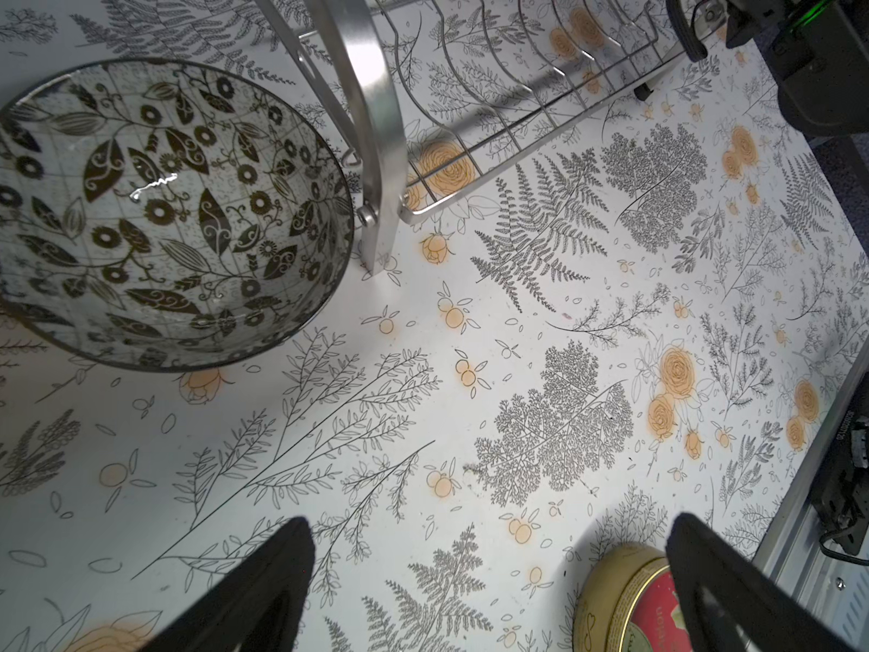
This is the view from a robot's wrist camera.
Sweeping your eyes across from the left edge, would the flat red tin at (631,598) be seen before or after the midpoint?
=> After
If the robot shifts sideways to the camera's left, does it go toward or away from the flat red tin at (631,598)?
=> Away from
